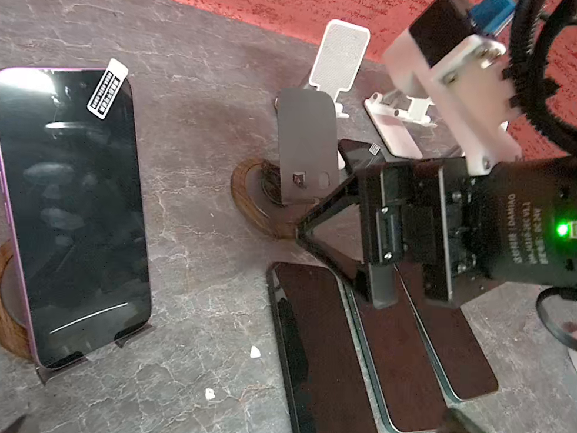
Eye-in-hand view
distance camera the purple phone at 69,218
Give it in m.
Roughly 0.195 m.
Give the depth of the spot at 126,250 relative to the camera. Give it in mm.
Roughly 224 mm.
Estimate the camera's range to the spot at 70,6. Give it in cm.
Roughly 42.4 cm.
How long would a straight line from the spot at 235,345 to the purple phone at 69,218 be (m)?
Roughly 0.159 m.
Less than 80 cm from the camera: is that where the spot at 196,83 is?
Yep.
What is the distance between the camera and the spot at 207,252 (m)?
Roughly 0.336 m.
